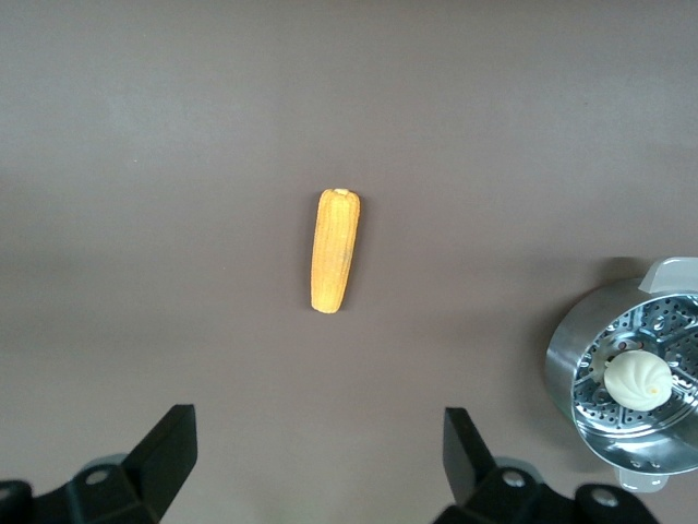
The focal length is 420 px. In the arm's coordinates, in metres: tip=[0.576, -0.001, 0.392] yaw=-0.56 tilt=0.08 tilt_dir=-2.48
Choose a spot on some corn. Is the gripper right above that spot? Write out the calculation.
Corn: pixel (338, 207)
Where the gripper would land: (347, 258)
Offset right in the image ≈ -0.010 m
Offset up in the image ≈ 0.061 m
Image right, in the arm's axes = (cos(yaw), sin(yaw)) = (cos(-0.56), sin(-0.56)) = (0.847, -0.531)
Image up, in the arm's axes = (-sin(yaw), cos(yaw)) = (0.531, 0.847)
Move = offset right * image right + offset up * image up = -0.010 * (0.847, -0.531) + 0.061 * (0.531, 0.847) = (0.024, 0.057) m
Goal = tip + move = (0.576, -0.001) + (0.024, 0.057) = (0.600, 0.056) m
Distance to move = sqrt(0.024^2 + 0.057^2) = 0.062 m
Lined up (within 0.02 m)? 0.062 >= 0.02, so no
